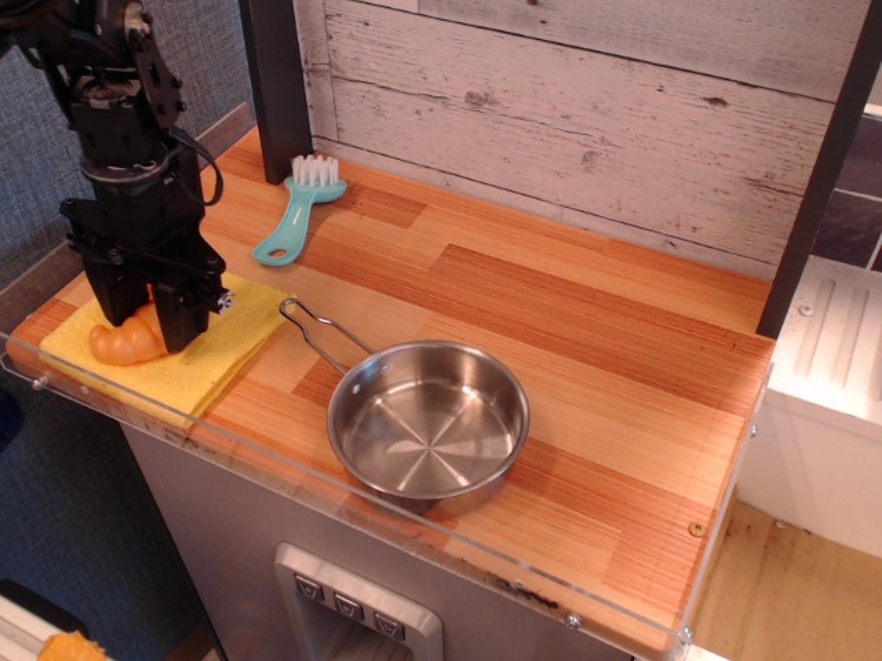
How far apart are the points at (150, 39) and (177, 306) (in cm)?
13.0
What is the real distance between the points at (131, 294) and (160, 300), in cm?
5.1
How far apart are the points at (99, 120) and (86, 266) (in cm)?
9.9
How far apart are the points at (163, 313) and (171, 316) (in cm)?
0.6
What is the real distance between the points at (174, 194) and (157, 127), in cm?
4.4
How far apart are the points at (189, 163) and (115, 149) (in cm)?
4.4
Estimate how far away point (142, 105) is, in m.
0.38
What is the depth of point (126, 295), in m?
0.47
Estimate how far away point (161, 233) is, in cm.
42.1
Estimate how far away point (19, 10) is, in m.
0.28
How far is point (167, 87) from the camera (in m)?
0.39
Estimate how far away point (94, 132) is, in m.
0.38
